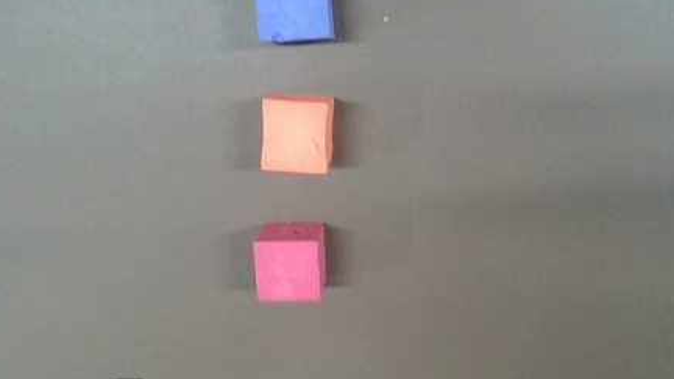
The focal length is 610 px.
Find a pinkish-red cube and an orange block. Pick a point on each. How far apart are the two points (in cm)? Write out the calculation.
Pinkish-red cube: pixel (287, 247), depth: about 55.2 cm
Orange block: pixel (298, 122), depth: about 54.8 cm
Difference across the image: about 11.4 cm
Depth difference = 55.2 - 54.8 = 0.4 cm
Total distance = sqrt(difference across the image^2 + depth difference^2) = sqrt(11.4^2 + 0.4^2) = 11.4 cm
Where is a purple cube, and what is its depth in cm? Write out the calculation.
Position in the image: (294, 11)
Edges: (256, 7), (331, 1)
Apparent size = sqrt((331 - 256)^2 + (7 - 1)^2) = 75 px
Actual size: about 6.2 cm
Depth = focal length * actual size / apparent size = 610 * 6.2 / 75 = 50.4 cm
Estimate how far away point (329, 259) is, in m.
0.61
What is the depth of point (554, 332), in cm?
62.7
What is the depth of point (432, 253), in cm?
61.0
